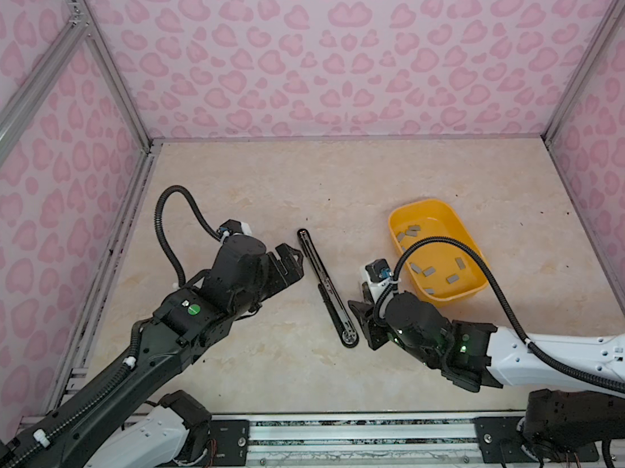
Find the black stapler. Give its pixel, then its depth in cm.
(346, 332), 85.3 cm
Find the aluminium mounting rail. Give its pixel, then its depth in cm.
(440, 452), 73.7 cm
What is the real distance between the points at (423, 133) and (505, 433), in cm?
77.7
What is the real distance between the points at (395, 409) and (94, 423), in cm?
53.7
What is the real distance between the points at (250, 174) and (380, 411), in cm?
65.5
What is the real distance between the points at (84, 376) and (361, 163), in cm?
80.1
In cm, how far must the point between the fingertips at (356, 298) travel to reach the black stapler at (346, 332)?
9.4
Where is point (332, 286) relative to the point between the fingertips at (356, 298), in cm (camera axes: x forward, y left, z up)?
12.0, 4.6, -0.9
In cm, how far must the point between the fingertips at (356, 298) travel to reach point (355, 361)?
14.1
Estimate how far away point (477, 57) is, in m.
1.075
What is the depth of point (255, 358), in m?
0.845
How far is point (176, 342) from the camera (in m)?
0.512
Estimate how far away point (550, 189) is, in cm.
112.7
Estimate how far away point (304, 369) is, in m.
0.833
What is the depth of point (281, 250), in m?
0.715
